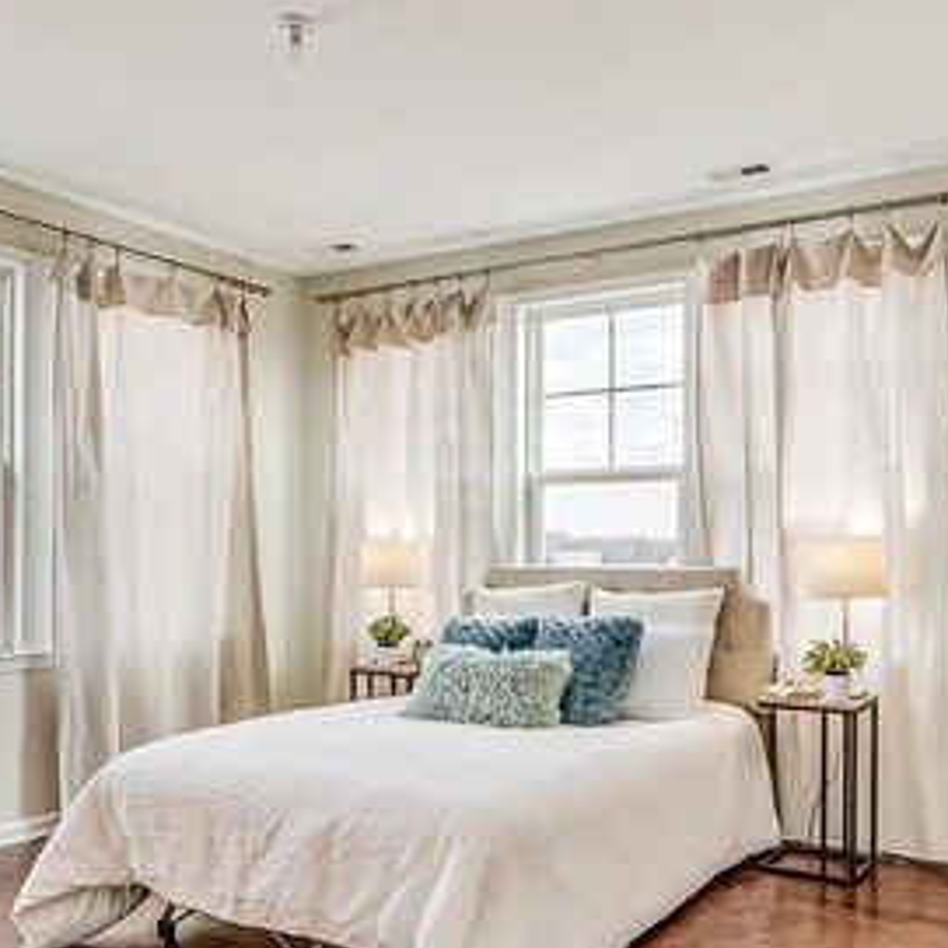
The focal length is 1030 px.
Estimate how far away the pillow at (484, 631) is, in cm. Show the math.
Edges: (441, 633), (536, 634)
Real size ≈ 36.2 cm
Size in the image = sqrt((536 - 441)^2 + (634 - 633)^2) = 95 px
Depth = focal length * real size / size in the image = 1030 * 36.2 / 95 = 392.5 cm
